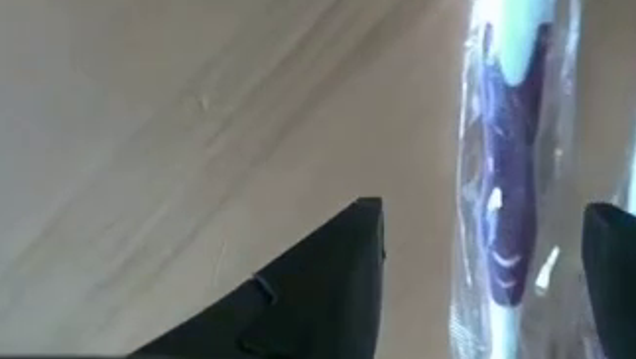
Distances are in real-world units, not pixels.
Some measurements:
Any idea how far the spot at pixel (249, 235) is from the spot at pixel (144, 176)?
Roughly 2.3 cm.

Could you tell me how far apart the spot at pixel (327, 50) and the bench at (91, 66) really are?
Roughly 4.4 cm.

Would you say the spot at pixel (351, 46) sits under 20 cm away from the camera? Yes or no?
Yes.

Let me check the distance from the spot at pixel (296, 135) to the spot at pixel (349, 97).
Roughly 1.3 cm.

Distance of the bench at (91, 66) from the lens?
Roughly 12.6 cm.

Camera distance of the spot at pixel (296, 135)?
Roughly 12.7 cm.

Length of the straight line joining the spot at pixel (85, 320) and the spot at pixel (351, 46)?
Roughly 8.0 cm.

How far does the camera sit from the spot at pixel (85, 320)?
Roughly 14.5 cm.

